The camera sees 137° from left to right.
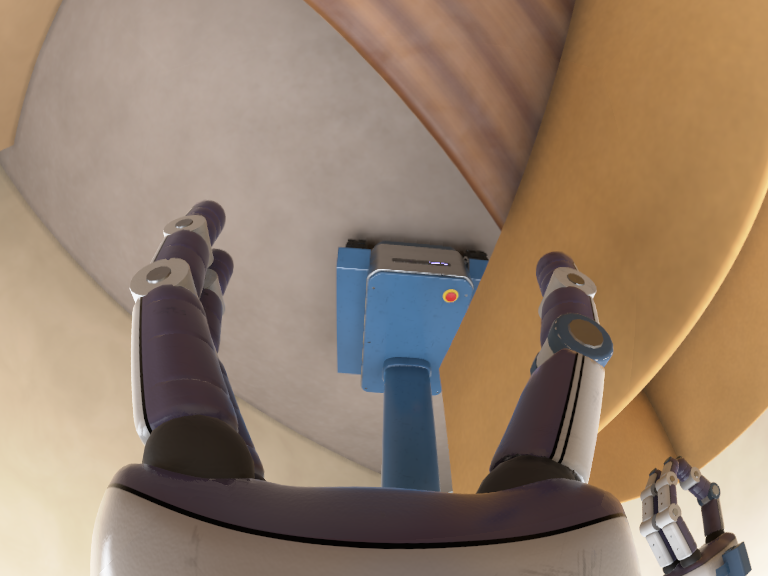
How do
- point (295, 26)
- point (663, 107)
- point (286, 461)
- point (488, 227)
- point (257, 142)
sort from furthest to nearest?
point (286, 461) → point (488, 227) → point (257, 142) → point (295, 26) → point (663, 107)

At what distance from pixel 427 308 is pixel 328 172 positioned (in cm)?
54.6

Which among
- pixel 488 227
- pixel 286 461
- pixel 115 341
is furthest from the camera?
pixel 286 461

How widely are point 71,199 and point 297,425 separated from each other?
187.4 centimetres

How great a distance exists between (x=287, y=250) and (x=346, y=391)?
2.828ft

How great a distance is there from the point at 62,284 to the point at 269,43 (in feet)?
5.138

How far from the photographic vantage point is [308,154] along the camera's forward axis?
968mm

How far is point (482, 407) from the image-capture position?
0.884 feet

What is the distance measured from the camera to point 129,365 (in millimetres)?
1263

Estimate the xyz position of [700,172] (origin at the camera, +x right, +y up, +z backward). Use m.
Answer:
(0.139, 0.051, -0.085)

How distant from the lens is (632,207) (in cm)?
13.2

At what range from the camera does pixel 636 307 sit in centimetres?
12.3

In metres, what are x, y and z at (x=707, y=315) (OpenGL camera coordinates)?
(0.537, -0.046, -0.337)

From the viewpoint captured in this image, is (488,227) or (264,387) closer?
(488,227)

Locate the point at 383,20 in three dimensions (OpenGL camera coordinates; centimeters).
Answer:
(0.0, 21.9, -19.9)

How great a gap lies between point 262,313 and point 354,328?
0.498m

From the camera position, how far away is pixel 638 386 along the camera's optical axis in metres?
0.113

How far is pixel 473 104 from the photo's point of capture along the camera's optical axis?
0.239 m

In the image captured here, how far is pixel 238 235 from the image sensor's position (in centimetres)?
113.8

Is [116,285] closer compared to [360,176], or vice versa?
[360,176]

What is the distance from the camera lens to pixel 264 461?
5.323 feet

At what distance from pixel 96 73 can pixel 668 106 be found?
1.619 metres

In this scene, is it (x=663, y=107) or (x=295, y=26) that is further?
(x=295, y=26)
